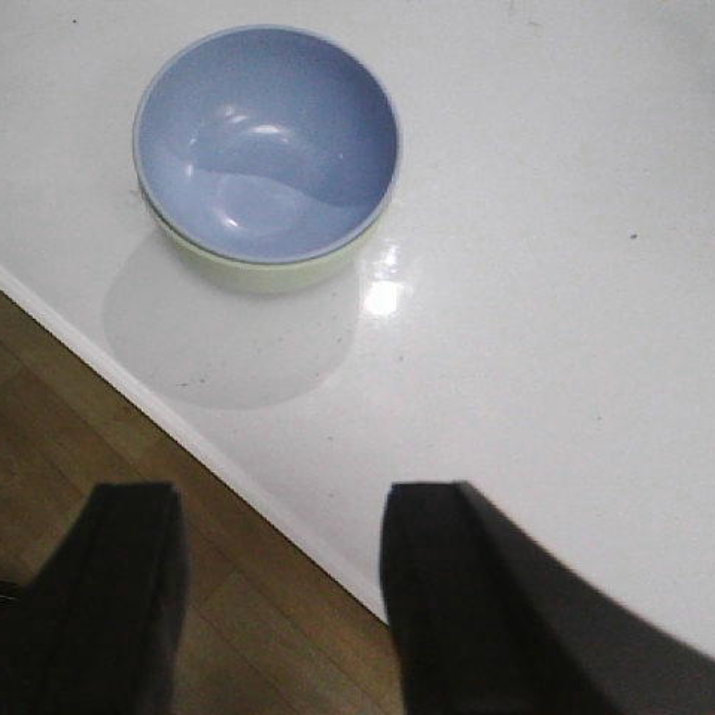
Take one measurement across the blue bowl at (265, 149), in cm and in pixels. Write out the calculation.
Actual size ≈ 13.3 cm
Edges: (134, 145), (396, 145)
Size in pixels = 396 - 134 = 262 px
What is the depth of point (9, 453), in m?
1.141
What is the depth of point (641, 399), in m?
0.386
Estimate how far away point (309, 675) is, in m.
1.005
